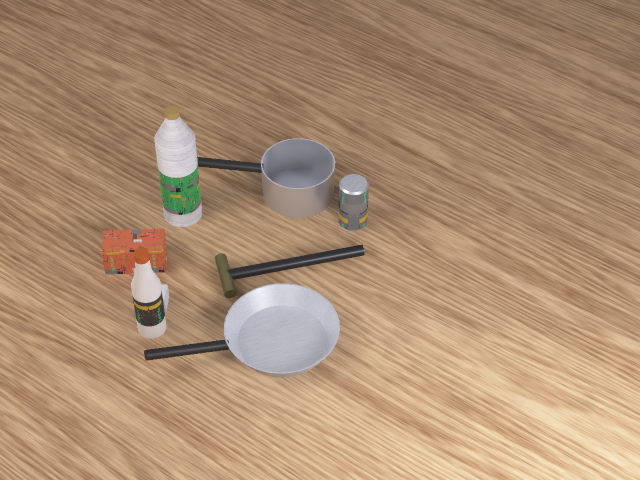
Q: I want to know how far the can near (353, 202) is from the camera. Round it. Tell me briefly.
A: Somewhere near 2.7 meters.
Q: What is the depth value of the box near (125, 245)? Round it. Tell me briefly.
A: 2.6 meters.
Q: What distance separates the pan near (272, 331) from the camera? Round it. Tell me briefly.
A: I'd estimate 2.5 meters.
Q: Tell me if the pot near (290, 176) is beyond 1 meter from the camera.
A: Yes.
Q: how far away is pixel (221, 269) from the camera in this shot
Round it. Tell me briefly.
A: Approximately 2.6 meters.
